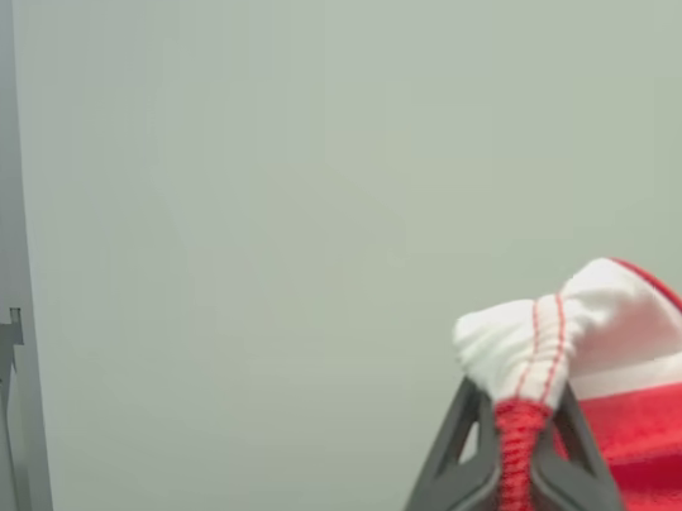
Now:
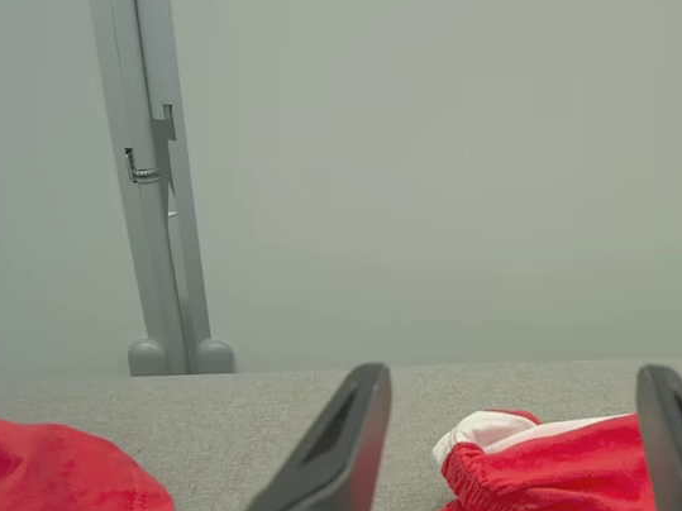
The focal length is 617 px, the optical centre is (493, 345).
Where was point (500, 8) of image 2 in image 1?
[383, 205]
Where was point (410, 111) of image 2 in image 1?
[293, 303]
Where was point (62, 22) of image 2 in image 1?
out of view
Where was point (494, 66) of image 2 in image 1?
[378, 257]
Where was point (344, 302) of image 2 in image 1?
[221, 497]
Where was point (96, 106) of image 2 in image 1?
out of view
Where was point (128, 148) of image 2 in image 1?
out of view
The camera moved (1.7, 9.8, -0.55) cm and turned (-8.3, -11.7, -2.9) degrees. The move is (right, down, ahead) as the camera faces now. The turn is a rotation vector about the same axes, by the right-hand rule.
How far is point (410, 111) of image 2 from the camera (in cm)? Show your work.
Match in image 1: (293, 303)
Lens distortion: small
With the camera's turn undone = (293, 303) rotated by (8.3, 11.7, 2.9) degrees = (427, 208)
Disparity in y = 208 - 111 = 97 px
Pixels from centre = 208 - 345 = -137 px
Depth = (focal length × move down - pixels from centre × move ahead) / disparity = (617 × 9.8 - (-137) × (-0.55)) / 97 = (6046.6 - 75.35) / 97 = 5971.25 / 97 = 61.6 cm
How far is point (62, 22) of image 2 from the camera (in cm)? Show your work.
Match in image 1: out of view, so can't triangulate
Estimated depth ≈ 51.6 cm
